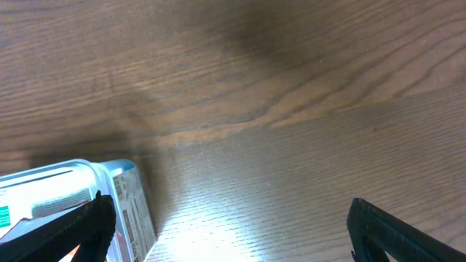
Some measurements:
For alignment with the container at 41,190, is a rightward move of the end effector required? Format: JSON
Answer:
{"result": false}
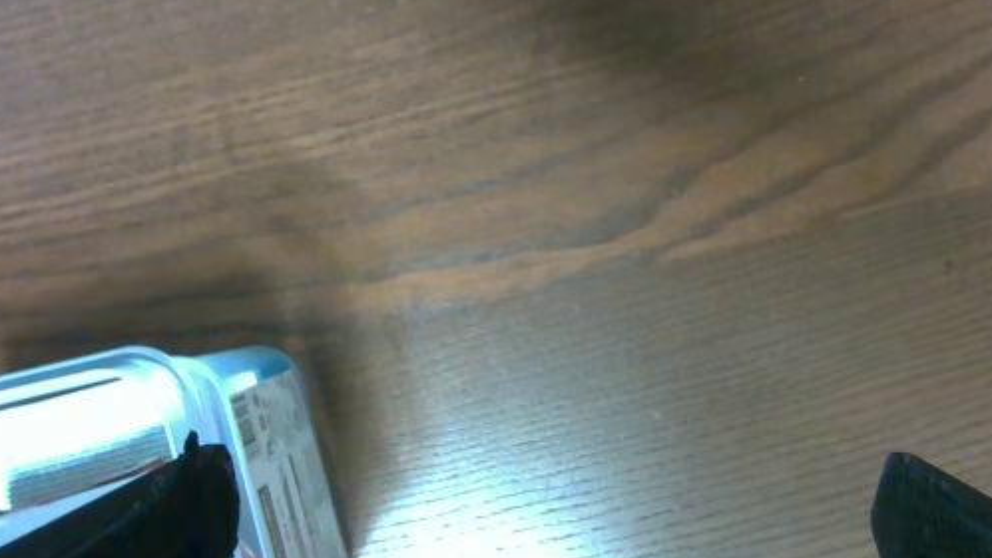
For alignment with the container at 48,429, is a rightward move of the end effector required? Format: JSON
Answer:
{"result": false}
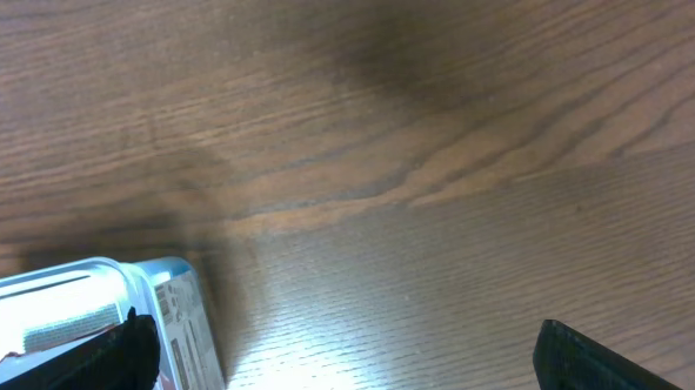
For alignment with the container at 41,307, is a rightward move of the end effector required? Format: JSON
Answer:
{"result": false}
